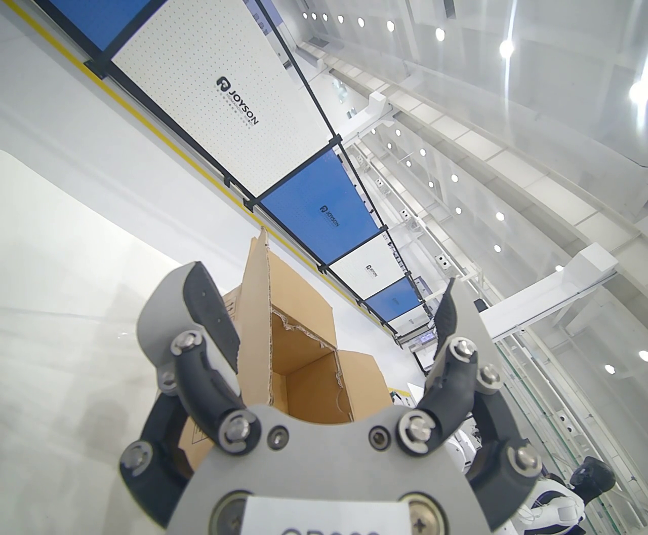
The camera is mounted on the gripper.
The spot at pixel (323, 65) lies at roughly 386 inches from the camera.
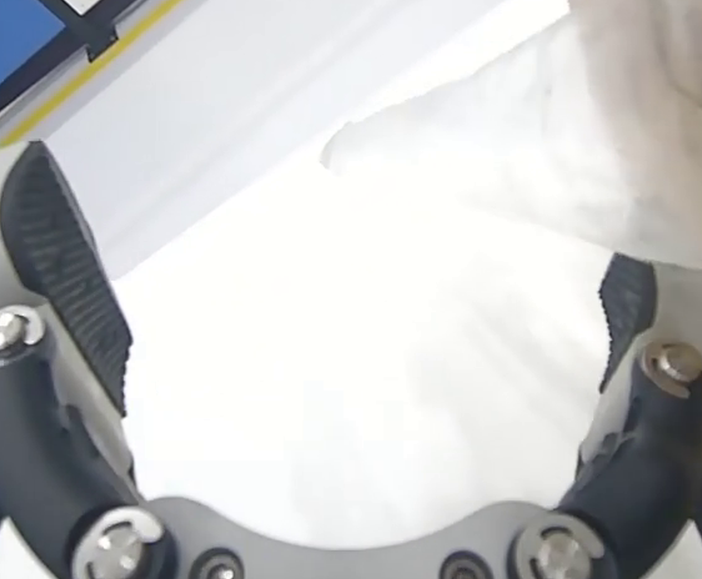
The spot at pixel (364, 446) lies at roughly 9 inches from the camera.
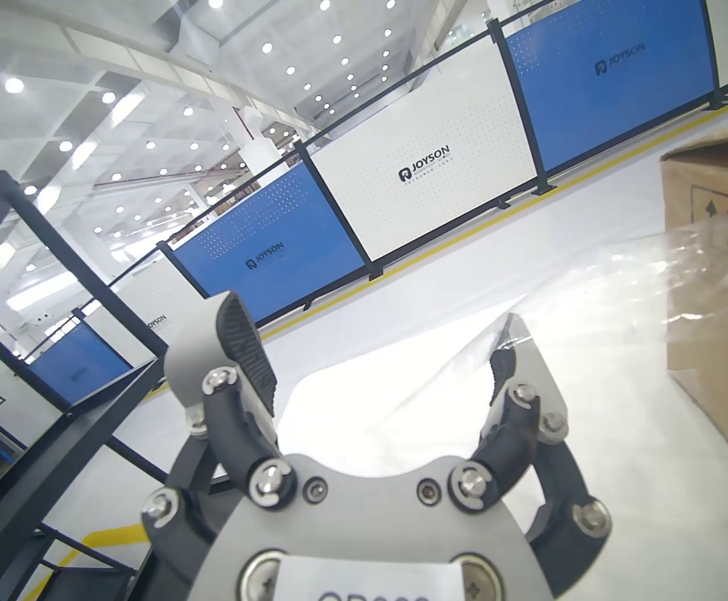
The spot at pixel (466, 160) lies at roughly 74 inches from the camera.
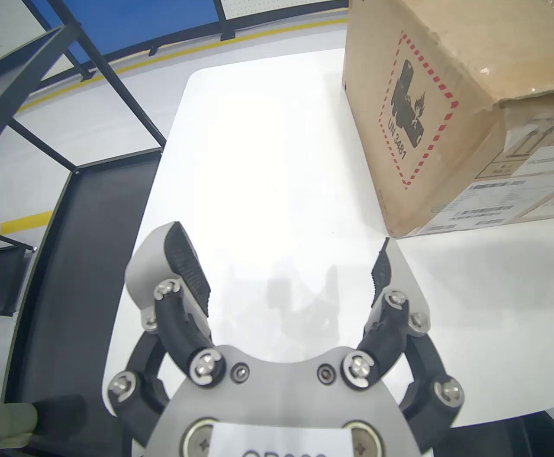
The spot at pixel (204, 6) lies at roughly 60 inches from the camera.
